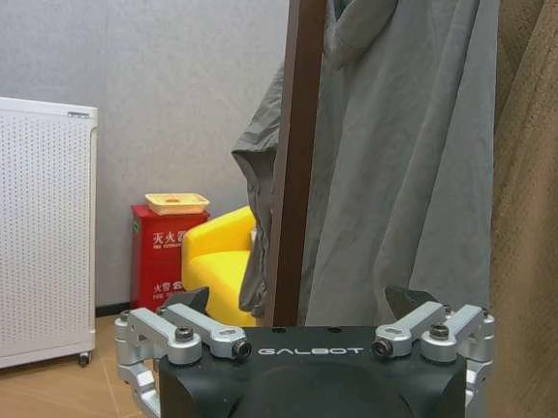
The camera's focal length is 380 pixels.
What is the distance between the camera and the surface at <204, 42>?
1.91 meters
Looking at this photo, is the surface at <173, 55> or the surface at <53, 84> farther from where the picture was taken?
the surface at <173, 55>
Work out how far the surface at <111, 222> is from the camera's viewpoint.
1.83 meters
